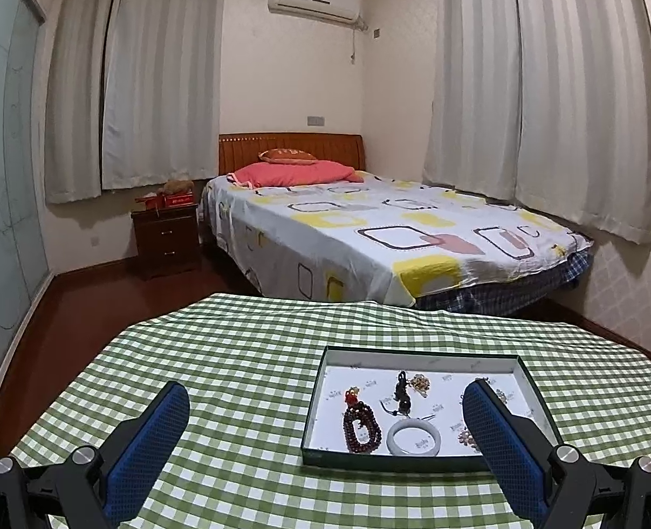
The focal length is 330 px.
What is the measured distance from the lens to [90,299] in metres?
1.782

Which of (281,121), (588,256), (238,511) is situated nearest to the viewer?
(238,511)

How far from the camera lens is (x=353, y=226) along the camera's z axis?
3.572 feet

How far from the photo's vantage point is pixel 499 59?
1.568 m

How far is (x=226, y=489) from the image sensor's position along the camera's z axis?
0.959ft

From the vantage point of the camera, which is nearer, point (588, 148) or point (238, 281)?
point (588, 148)

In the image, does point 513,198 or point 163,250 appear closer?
point 513,198

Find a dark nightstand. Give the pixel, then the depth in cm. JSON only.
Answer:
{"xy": [168, 238], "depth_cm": 208.3}

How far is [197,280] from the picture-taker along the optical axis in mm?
2091

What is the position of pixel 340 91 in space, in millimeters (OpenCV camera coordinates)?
(133, -1629, 2824)

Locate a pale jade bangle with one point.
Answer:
[413,438]

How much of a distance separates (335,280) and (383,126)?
2287 millimetres

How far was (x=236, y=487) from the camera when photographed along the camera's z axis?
0.297 metres

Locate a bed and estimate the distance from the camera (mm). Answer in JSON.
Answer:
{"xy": [380, 235], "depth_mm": 1007}

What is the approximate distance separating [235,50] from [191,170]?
107.7cm

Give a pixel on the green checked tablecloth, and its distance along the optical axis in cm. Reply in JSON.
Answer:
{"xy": [246, 488], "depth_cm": 29.7}

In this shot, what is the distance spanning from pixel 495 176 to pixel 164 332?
194.6 centimetres

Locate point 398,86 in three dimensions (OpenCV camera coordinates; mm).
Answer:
(618, -1540, 2514)

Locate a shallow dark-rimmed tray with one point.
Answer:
[420, 351]

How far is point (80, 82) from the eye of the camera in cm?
159.2

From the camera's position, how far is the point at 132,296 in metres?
1.835

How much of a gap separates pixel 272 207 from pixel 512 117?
4.935 ft

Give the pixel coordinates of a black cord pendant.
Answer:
(402, 394)
